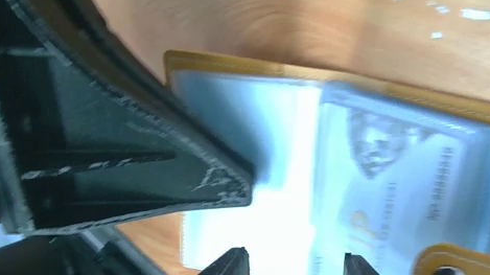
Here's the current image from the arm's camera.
my fingertips and the bifold card holder seen at column 406, row 172, less than 10 centimeters apart? Answer yes or no.
Yes
